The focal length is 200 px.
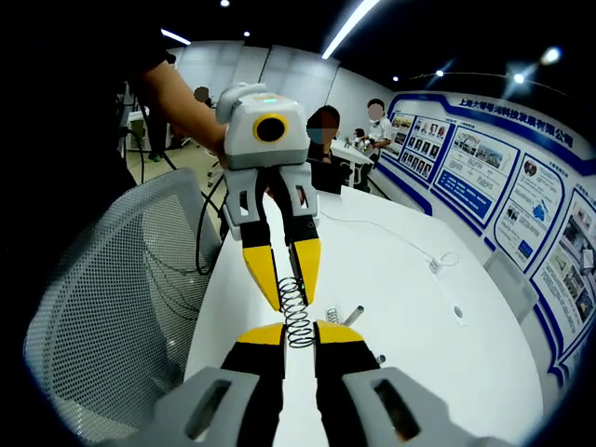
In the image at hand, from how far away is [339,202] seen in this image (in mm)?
704

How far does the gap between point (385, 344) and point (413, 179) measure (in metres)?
3.383

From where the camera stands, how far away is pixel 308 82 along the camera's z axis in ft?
11.642

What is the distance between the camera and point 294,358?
22.2 centimetres

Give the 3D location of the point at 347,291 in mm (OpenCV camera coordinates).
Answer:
(88, 115, 356)

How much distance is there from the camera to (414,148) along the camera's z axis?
288.9 cm

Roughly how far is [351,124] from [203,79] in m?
3.800

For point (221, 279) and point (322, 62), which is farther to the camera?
point (322, 62)

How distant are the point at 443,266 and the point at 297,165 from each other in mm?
656

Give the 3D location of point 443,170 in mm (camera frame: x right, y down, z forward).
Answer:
(2066, -875, 2205)

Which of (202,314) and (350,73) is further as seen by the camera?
(350,73)

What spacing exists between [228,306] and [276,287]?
0.158 metres

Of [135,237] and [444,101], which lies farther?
[444,101]

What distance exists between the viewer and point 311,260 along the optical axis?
0.156 m

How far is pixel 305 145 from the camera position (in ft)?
0.537

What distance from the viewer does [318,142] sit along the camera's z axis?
42.75 inches

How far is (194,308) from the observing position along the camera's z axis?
281 millimetres
